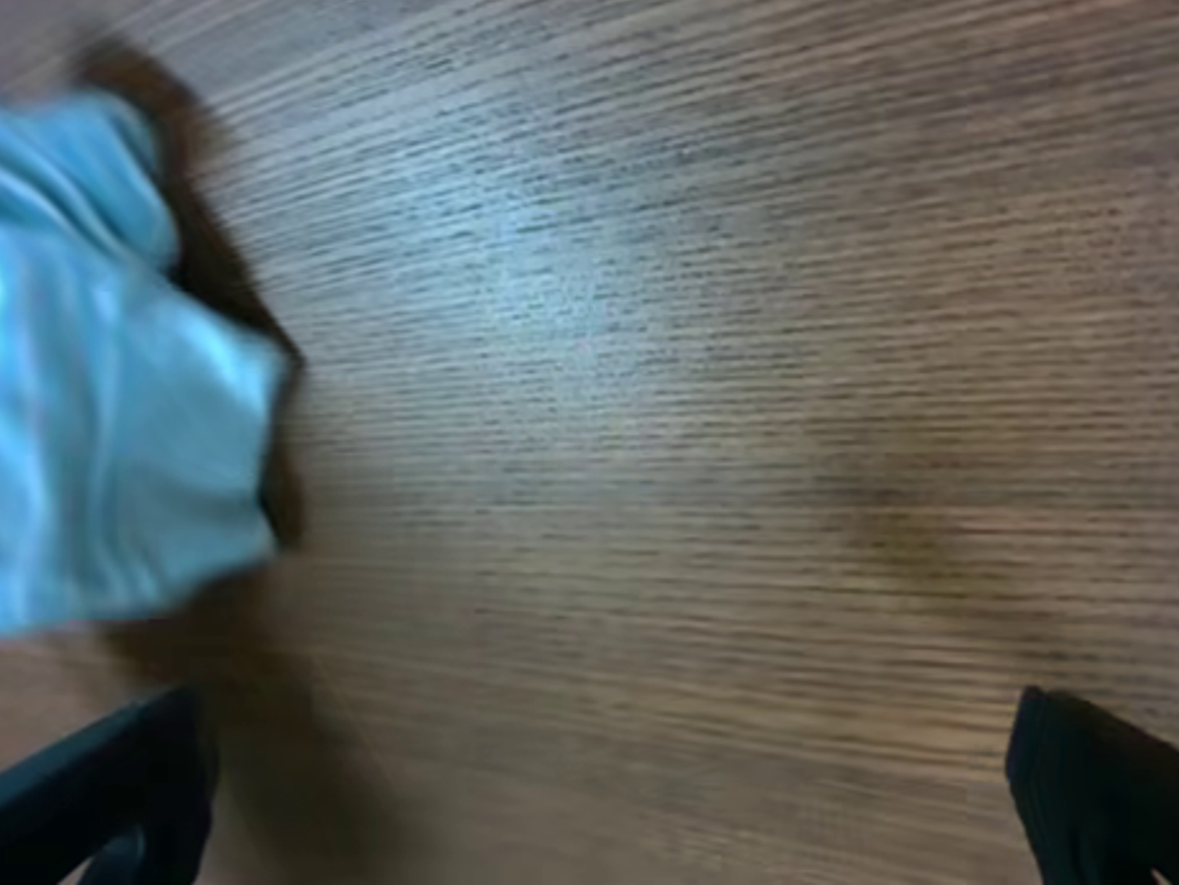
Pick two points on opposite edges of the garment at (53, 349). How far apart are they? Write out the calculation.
Actual span ~ 12.8 cm
Edge pixels: (53, 103), (53, 622)
Span in pixels = 622 - 103 = 519 px
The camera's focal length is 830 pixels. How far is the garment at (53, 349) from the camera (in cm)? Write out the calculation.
Depth = focal length * actual span / span in pixels = 830 * 12.8 / 519 = 20.5 cm
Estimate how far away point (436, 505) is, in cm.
18.9
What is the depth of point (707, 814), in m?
0.174
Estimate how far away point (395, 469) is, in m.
0.192
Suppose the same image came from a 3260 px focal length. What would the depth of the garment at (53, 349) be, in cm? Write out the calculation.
Depth = focal length * actual span / span in pixels = 3260 * 12.8 / 519 = 80.4 cm
